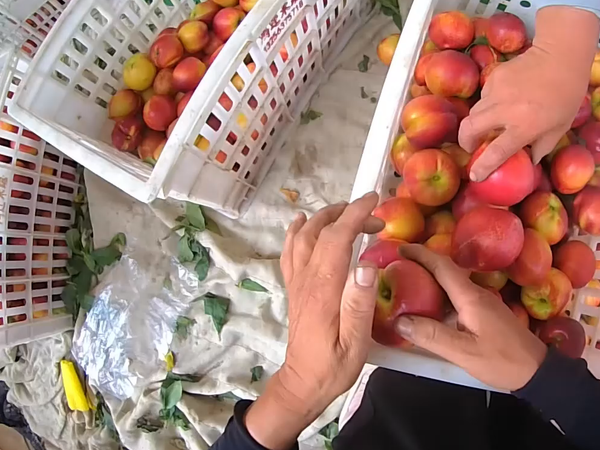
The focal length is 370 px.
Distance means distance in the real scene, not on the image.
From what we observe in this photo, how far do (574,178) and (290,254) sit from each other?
14.10 inches

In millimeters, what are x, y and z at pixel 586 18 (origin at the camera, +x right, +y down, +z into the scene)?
(231, -198, 217)

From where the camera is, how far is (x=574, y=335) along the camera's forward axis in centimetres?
32.5

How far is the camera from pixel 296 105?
627mm

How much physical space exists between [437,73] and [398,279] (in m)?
0.283

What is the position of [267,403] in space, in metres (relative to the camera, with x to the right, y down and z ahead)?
(-0.030, 0.131, 0.256)

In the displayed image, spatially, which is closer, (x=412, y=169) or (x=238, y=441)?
(x=238, y=441)

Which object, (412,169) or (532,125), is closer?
(532,125)

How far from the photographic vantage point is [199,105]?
344 millimetres

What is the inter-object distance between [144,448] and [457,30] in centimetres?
88.6

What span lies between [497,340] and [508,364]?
0.063 ft

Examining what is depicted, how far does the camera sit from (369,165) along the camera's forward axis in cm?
31.4

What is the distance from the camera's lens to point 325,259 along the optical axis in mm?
249

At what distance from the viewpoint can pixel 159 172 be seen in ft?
1.116

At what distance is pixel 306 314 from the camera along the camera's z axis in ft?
0.823

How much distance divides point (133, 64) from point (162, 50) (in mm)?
59

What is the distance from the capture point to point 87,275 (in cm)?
65.4

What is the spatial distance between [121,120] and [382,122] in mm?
488

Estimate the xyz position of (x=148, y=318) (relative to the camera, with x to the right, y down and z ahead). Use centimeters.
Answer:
(-29.6, 16.4, 65.1)

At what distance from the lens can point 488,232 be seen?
0.314 meters
